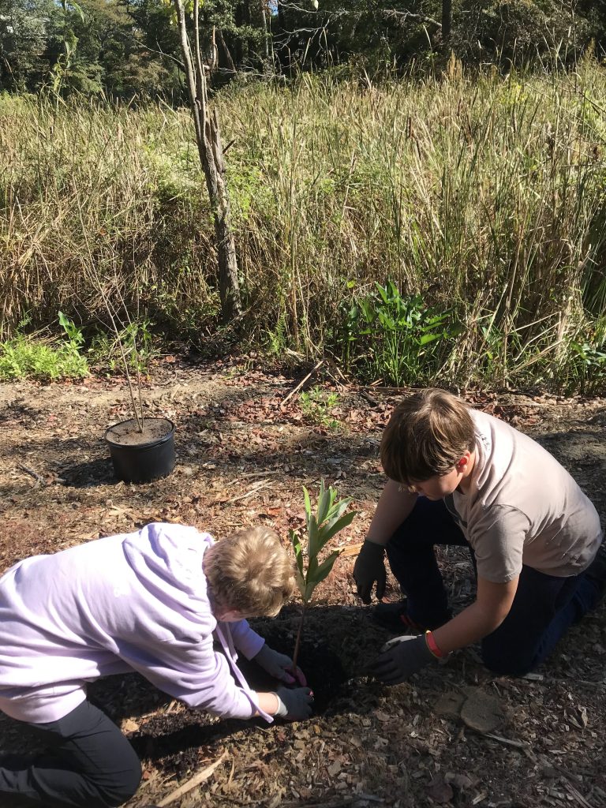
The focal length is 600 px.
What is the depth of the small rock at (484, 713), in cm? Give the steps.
Edge pixels: (481, 689), (481, 733)
Actual size ≈ 13.6 cm
Size in pixels = 733 − 689 = 44 px
Distance from the camera = focal length × actual size ÷ size in pixels = 600 × 13.6 ÷ 44 = 185.5 cm
